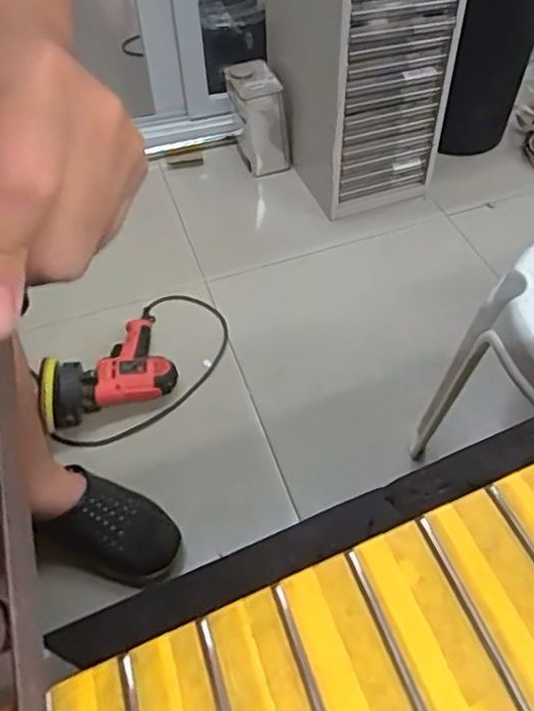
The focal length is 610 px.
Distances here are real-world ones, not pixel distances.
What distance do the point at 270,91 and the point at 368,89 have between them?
11.48 inches

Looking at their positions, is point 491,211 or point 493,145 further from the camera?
point 493,145

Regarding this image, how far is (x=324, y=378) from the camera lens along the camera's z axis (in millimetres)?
1393

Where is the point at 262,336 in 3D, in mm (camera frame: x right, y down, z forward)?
(-6, -54, 1512)

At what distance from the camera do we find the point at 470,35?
4.578 feet

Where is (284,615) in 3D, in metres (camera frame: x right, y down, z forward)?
(0.005, 0.055, 0.146)

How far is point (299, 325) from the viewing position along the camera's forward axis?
1505mm

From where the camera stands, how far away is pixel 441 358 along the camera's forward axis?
1.271 meters

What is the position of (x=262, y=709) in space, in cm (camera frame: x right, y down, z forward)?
(0.0, 6.9, 13.7)

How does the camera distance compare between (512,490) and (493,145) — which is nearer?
(512,490)

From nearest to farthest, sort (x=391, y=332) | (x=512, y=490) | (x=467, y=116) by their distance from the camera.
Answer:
(x=512, y=490) < (x=391, y=332) < (x=467, y=116)

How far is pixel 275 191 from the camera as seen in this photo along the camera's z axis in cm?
157.5

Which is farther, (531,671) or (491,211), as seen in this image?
(491,211)

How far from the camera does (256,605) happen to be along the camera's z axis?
149 mm

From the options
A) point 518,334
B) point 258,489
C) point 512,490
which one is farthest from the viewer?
point 258,489

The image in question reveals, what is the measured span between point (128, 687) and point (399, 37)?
1.222 metres

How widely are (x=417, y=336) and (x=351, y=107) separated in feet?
1.718

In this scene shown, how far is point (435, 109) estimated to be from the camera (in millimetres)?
1262

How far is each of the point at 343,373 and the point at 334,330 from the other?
128mm

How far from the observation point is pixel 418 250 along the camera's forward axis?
4.742 ft

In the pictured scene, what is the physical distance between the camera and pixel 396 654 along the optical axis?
139 mm

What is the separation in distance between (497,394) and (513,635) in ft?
2.760
